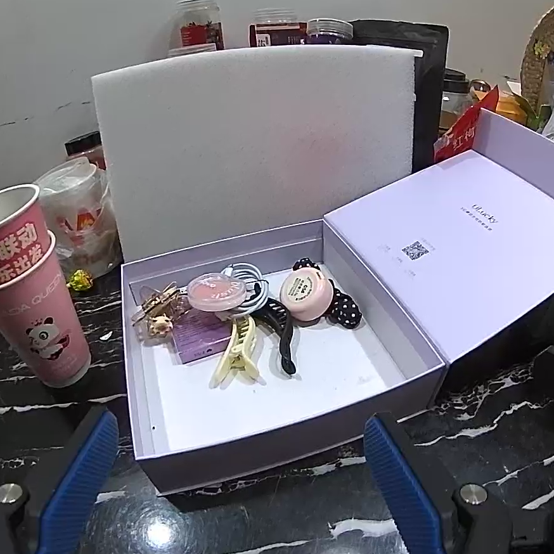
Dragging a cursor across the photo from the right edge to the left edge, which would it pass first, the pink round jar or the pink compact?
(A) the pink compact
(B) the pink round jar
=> (B) the pink round jar
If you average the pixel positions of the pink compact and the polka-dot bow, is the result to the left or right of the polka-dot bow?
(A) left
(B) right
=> (A) left
